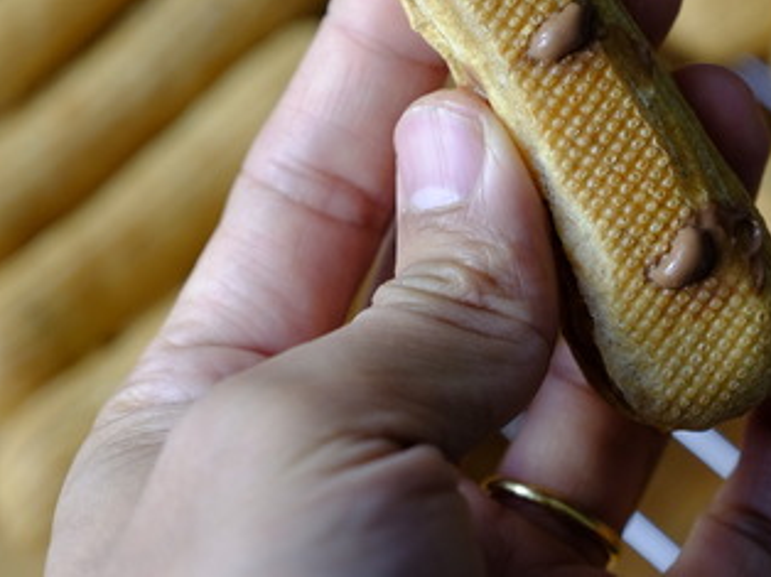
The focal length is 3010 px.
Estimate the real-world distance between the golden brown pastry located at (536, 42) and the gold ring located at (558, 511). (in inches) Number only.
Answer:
3.2
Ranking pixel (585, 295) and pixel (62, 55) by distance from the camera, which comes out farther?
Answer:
pixel (62, 55)
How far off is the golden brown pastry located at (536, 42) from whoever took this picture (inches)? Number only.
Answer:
15.4
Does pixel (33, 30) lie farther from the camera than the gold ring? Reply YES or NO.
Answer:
YES.
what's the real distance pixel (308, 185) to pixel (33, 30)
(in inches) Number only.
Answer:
4.4
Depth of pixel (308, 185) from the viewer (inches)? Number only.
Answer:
17.6
